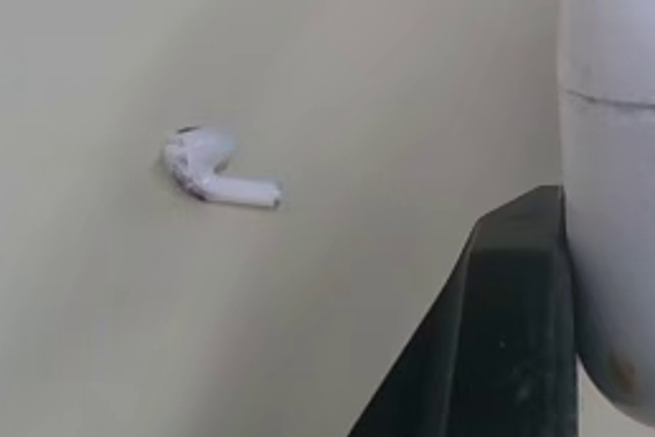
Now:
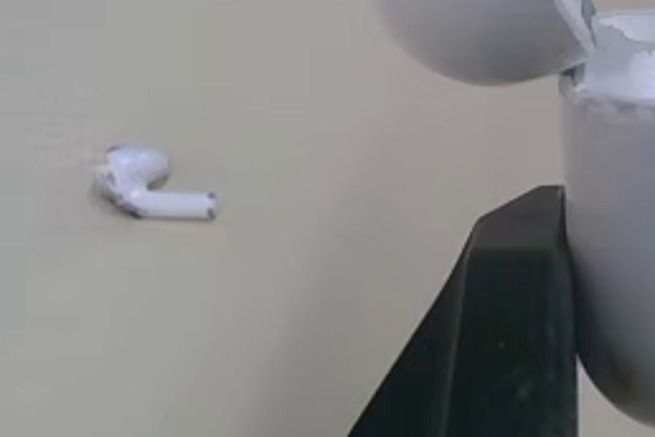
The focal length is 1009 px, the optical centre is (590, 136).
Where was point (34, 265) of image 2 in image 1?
[107, 242]
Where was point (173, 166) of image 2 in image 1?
[237, 150]
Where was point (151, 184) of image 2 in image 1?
[216, 168]
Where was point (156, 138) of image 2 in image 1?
[219, 120]
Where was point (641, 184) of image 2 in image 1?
moved
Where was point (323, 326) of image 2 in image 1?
[389, 326]
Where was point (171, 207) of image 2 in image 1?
[239, 194]
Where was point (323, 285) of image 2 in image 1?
[387, 285]
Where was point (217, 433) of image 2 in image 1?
[299, 424]
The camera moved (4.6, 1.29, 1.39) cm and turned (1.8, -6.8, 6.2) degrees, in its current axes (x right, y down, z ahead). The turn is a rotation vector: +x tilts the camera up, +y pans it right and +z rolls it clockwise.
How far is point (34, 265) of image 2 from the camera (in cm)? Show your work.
Same point in image 1: (107, 242)
Lens distortion: small
Corrected for the turn = (107, 242) rotated by (-1.8, 6.8, -6.2) degrees = (260, 312)
Shift in x = 260 − 34 = 226 px
Pixels from centre = 260 − 590 = -330 px
Depth = (focal length × move right − pixels from centre × move ahead) / shift = (1009 × 4.6 − (-330) × 1.39) / 226 = (4641.4 − (-458.7)) / 226 = 5100.1 / 226 = 22.6 cm
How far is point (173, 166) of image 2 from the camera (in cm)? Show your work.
Same point in image 1: (237, 150)
Lens distortion: small
Corrected for the turn = (237, 150) rotated by (-1.8, 6.8, -6.2) degrees = (371, 211)
Shift in x = 371 − 173 = 198 px
Pixels from centre = 371 − 590 = -219 px
Depth = (focal length × move right − pixels from centre × move ahead) / shift = (1009 × 4.6 − (-219) × 1.39) / 198 = (4641.4 − (-304.41)) / 198 = 4945.81 / 198 = 25.0 cm
